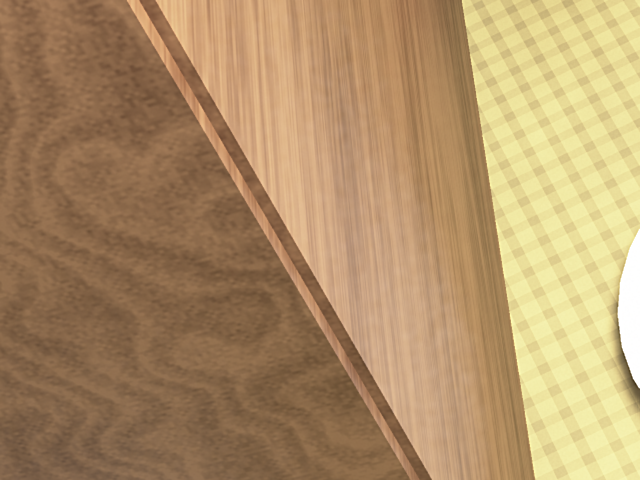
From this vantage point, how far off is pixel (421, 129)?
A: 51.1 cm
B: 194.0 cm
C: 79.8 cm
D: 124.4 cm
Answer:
C: 79.8 cm
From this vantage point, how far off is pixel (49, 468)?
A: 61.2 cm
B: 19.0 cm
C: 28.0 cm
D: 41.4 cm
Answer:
A: 61.2 cm
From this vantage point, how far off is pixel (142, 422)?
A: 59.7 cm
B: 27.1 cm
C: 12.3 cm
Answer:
A: 59.7 cm
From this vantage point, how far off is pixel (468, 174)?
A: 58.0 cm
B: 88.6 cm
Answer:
B: 88.6 cm
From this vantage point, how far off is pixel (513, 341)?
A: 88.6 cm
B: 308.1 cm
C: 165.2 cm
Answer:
A: 88.6 cm
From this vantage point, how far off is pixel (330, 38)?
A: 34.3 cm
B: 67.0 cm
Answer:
B: 67.0 cm
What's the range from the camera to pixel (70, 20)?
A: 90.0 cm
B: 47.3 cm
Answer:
B: 47.3 cm
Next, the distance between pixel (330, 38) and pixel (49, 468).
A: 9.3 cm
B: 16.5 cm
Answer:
B: 16.5 cm
